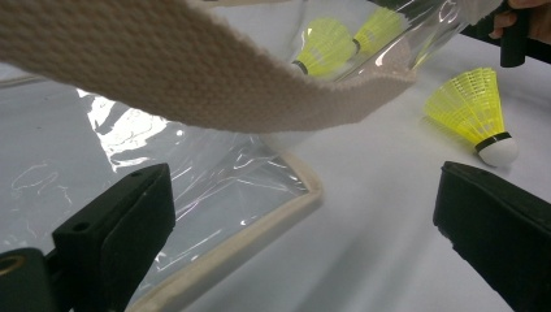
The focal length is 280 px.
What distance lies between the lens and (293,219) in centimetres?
17.6

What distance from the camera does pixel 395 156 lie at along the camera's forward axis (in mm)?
237

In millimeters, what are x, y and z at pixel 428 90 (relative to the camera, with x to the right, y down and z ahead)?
(180, -78, 332)

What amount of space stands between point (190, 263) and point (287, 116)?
0.110 metres

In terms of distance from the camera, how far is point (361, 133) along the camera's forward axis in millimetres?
253

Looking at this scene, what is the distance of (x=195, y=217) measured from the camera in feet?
0.545

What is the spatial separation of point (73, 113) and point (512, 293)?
27.0cm

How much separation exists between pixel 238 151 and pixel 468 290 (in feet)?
0.535

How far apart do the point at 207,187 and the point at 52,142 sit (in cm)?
11.6

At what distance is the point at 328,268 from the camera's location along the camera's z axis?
157mm

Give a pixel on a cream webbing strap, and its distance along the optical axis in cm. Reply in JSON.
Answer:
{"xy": [195, 72], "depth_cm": 4.7}

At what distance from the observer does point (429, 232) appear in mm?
185

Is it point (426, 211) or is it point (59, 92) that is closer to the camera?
point (426, 211)

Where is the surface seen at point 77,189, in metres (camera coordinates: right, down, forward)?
(-0.122, 0.020, 0.172)

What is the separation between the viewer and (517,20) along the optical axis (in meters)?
0.339

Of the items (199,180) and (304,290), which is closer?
(304,290)

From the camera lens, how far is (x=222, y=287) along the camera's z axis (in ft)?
0.466
